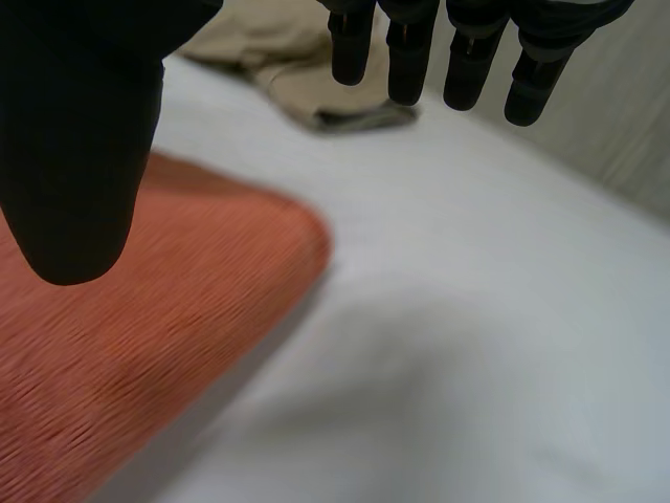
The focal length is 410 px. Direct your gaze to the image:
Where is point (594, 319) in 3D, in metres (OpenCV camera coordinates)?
(0.214, 0.058, 0.333)

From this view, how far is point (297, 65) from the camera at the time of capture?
542 millimetres

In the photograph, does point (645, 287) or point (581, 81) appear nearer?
point (645, 287)

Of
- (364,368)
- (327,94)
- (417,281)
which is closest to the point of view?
(364,368)

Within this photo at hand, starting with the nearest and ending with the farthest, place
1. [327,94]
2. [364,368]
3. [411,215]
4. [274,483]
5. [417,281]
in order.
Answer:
1. [274,483]
2. [364,368]
3. [417,281]
4. [411,215]
5. [327,94]

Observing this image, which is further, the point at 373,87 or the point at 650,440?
the point at 373,87

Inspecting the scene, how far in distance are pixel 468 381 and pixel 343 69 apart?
188 mm

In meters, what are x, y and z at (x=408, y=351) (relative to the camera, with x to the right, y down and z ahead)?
(0.047, 0.063, 0.251)

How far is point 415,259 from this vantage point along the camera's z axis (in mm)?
333

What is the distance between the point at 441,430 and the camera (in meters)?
0.21

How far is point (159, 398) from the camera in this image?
16.3 cm

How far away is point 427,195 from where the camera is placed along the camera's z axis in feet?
1.44

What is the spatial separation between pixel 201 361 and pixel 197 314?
0.02 m

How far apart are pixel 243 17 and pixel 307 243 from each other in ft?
1.49

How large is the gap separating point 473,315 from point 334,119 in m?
0.31

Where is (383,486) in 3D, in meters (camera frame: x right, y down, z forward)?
(0.023, 0.106, 0.182)

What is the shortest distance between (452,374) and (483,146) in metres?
0.50

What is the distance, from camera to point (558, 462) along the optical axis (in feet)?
0.71

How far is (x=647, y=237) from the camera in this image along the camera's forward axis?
52.4cm

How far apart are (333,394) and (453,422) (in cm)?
6.7

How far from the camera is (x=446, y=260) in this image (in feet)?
1.13

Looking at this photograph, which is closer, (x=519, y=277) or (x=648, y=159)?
(x=519, y=277)

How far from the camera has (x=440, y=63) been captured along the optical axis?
857 millimetres
